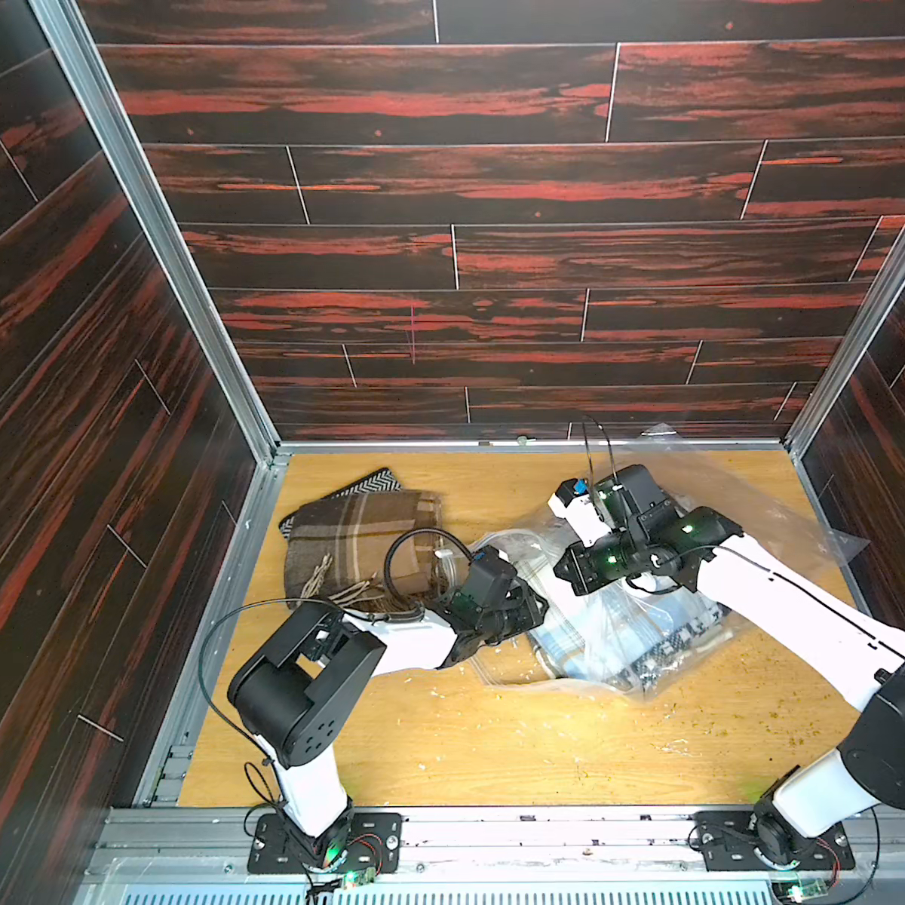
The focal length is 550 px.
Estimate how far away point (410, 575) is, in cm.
97.4
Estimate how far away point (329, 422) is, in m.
1.23
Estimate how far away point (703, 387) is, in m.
1.13
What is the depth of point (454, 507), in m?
1.12
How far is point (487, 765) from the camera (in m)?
0.82
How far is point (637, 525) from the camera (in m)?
0.62
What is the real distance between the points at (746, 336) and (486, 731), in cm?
84.6
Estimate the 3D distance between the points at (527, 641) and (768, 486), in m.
0.63
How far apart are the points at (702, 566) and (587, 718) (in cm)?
41.8
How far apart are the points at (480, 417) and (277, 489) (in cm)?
45.7
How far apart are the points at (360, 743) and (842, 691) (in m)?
0.66
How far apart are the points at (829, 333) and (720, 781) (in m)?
0.82
